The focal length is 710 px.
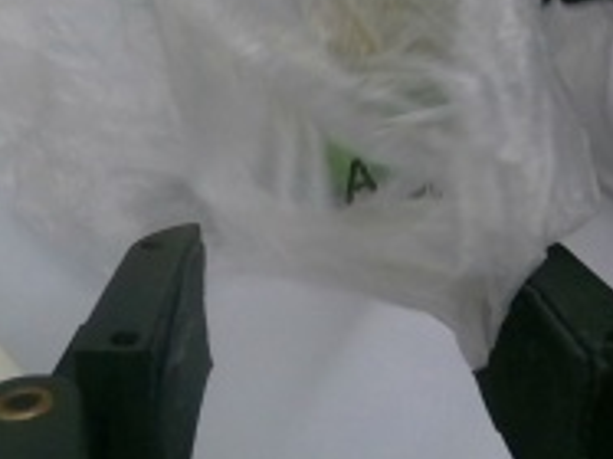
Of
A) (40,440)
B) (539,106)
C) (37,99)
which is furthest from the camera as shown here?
(37,99)

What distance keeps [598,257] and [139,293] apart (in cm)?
26.5

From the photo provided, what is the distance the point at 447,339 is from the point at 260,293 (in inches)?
2.73

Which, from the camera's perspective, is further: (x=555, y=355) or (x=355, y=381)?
(x=355, y=381)

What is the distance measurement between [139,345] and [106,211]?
15.9 centimetres

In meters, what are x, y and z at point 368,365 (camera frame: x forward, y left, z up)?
(0.239, -0.020, -0.046)

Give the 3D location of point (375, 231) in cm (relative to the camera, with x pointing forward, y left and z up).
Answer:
(9.3, -0.9, 0.0)

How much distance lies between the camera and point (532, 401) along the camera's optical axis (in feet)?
0.271

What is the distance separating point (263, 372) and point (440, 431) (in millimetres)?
61

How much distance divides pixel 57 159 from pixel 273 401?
10.3cm

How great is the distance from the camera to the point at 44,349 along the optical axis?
0.207 metres

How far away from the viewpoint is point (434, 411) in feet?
0.777

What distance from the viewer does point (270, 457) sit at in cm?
21.0

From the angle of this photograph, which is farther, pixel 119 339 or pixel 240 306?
pixel 240 306

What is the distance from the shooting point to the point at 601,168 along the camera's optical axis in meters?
0.344

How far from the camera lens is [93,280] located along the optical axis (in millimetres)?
226

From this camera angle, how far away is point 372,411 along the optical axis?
22.9cm

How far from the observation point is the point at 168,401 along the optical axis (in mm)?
78

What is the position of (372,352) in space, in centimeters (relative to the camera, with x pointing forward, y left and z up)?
(24.3, -2.2, -4.2)

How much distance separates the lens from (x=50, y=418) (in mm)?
65

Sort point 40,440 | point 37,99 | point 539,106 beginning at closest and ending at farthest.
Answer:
point 40,440 → point 539,106 → point 37,99

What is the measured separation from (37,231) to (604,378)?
0.653 ft

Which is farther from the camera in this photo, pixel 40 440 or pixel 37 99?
pixel 37 99
